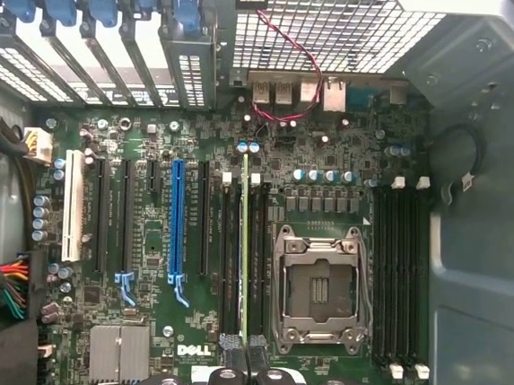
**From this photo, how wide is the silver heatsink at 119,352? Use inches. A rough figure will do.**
It's about 2 inches across.

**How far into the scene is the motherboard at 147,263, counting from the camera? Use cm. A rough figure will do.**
Roughly 28 centimeters from the viewpoint.

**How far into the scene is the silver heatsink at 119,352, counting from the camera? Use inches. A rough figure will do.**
The camera is 11 inches from the silver heatsink at 119,352.

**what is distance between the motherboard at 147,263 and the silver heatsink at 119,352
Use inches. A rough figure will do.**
~3 inches

